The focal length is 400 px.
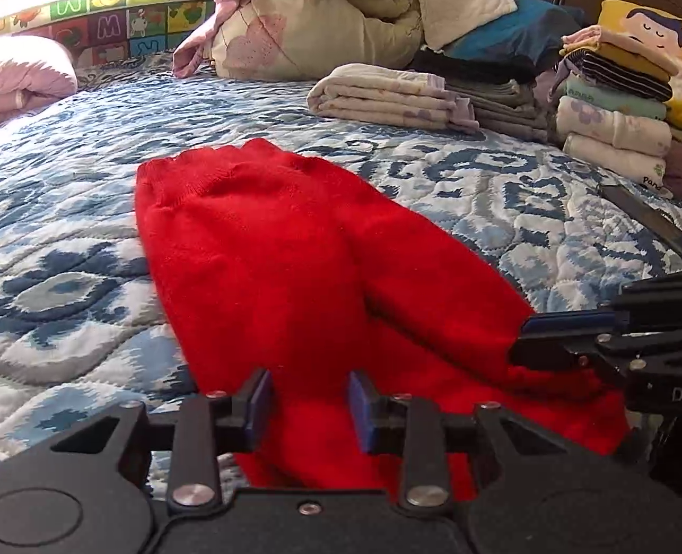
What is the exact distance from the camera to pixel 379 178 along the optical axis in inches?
14.63

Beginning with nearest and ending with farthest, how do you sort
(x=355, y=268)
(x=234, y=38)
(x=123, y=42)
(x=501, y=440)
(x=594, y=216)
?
1. (x=501, y=440)
2. (x=355, y=268)
3. (x=594, y=216)
4. (x=234, y=38)
5. (x=123, y=42)

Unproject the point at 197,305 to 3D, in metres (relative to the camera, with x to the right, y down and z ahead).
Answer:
(-0.067, 0.013, 0.178)

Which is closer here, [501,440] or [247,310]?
[501,440]

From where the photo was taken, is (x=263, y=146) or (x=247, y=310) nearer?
(x=247, y=310)

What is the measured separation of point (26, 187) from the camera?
33.1cm

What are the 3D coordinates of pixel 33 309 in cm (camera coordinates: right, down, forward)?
(-17.7, 1.7, 17.8)

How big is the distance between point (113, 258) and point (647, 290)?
0.32 m

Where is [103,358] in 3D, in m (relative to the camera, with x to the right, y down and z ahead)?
(-0.114, 0.039, 0.164)

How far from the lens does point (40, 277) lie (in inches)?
7.96

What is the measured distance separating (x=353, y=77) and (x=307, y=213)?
0.43 metres

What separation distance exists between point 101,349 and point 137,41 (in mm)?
1779

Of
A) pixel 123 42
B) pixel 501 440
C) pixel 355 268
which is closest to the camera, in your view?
pixel 501 440

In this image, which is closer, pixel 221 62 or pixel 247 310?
pixel 247 310

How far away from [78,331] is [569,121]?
0.69m

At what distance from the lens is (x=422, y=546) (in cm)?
4.8

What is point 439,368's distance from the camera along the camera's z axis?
6.86 inches

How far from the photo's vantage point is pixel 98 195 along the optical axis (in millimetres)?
311

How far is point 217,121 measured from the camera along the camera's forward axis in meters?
0.52

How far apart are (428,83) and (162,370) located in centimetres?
58.9

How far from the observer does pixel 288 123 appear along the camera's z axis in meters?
0.53

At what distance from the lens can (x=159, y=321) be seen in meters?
0.19

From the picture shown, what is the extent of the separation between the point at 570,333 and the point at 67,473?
0.19 meters
